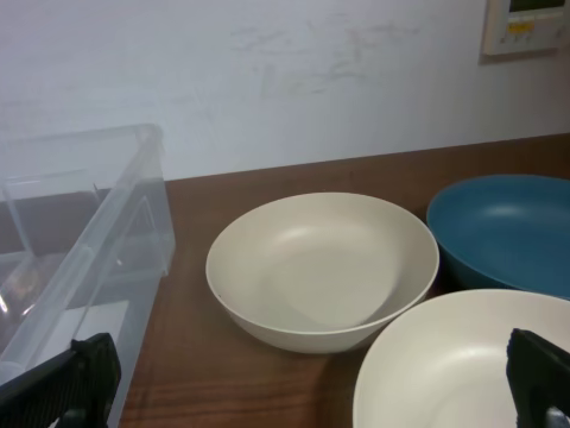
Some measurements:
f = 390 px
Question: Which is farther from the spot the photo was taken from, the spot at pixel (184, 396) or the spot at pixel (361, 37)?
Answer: the spot at pixel (361, 37)

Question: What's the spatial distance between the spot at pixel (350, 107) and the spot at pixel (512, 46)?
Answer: 247 mm

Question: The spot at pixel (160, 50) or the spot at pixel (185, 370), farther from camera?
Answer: the spot at pixel (160, 50)

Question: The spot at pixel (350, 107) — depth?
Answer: 581 mm

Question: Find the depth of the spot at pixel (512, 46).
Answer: 539 mm

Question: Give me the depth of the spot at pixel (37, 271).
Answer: 415 mm

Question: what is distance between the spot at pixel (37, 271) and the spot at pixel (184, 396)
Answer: 240 mm

